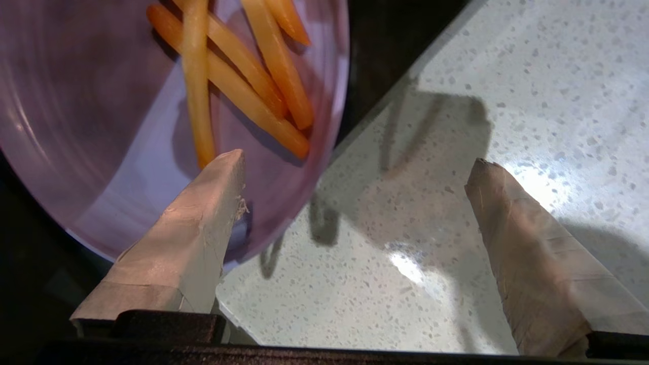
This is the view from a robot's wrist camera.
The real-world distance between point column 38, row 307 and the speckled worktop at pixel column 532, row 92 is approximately 34 cm.
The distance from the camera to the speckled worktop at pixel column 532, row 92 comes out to 16 cm.
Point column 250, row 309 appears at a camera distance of 25 cm.
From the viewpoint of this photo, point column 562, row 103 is 16 cm away.
